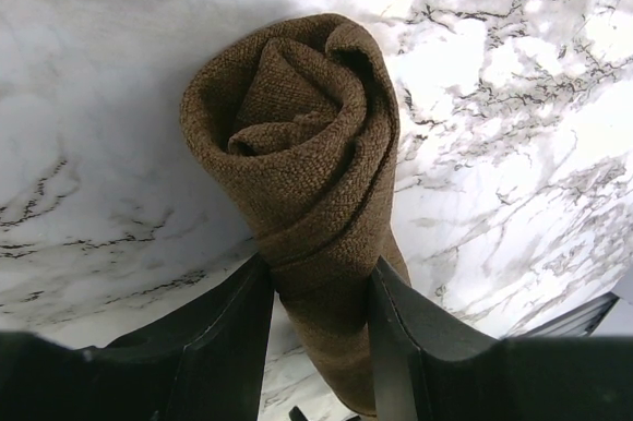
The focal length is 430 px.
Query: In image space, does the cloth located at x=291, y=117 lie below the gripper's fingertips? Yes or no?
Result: No
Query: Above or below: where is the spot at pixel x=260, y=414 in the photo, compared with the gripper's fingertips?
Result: Below
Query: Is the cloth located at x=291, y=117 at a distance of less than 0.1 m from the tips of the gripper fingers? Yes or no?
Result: Yes
